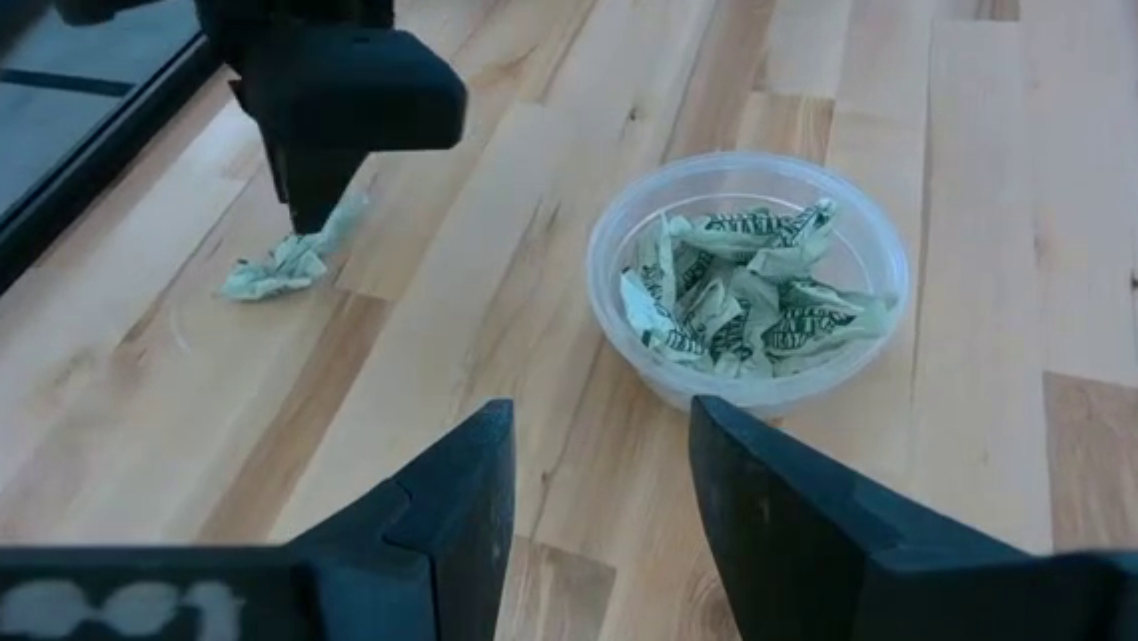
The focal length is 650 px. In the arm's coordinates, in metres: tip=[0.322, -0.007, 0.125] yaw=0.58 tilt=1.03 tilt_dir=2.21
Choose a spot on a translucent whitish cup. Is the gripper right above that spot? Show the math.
Translucent whitish cup: at (725, 180)
Going straight down, the gripper lands at: (625, 621)
Gap right in the image ≈ 0.052 m
Gap up in the image ≈ 0.145 m
Image right, in the arm's axes = (cos(yaw), sin(yaw)) = (cos(0.58), sin(0.58)) = (0.836, 0.548)
Image up, in the arm's axes = (-sin(yaw), cos(yaw)) = (-0.548, 0.836)
Move = gap right × image right + gap up × image up = 0.052 × (0.836, 0.548) + 0.145 × (-0.548, 0.836) = (-0.036, 0.150) m
New position = tip + move = (0.322, -0.007) + (-0.036, 0.150) = (0.286, 0.143) m
Distance to move = √((-0.036)² + 0.150²) = 0.154 m
Lined up (within 0.02 m)? 0.154 ≥ 0.02, so no
